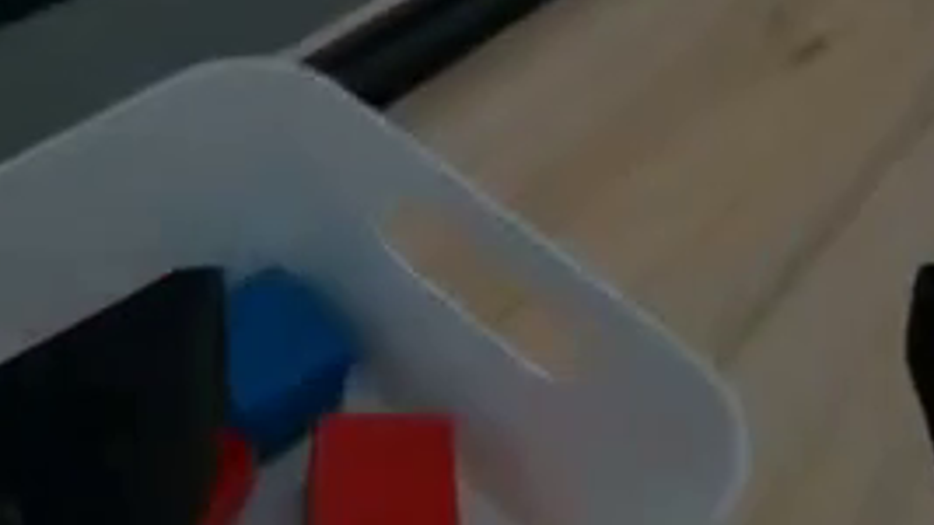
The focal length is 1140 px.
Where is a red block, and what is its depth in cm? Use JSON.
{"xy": [379, 481], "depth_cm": 23.5}
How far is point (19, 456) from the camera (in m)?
0.068
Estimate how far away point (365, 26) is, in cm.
37.4
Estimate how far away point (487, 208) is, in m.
0.235
